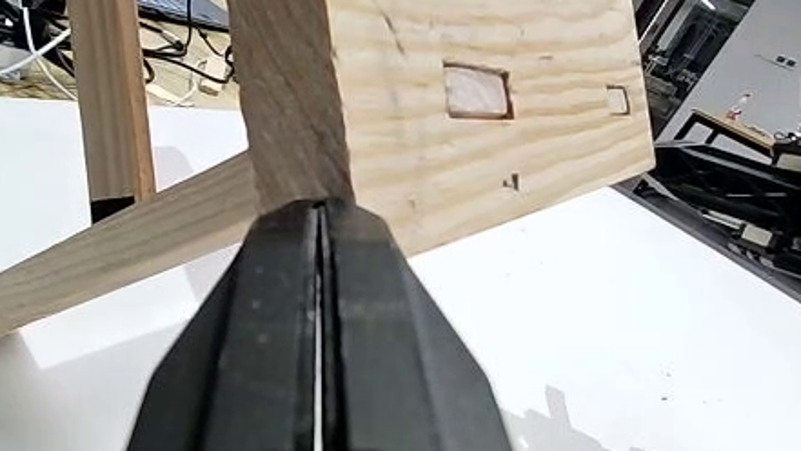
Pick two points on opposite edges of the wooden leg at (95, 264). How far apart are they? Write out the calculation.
True size: about 1.9 cm
Opposite edges: (81, 233), (109, 292)
Size in the image = sqrt((109 - 81)^2 + (292 - 233)^2) = 65 px
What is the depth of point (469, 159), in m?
0.13
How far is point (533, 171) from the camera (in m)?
0.16
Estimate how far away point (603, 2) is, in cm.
23.0
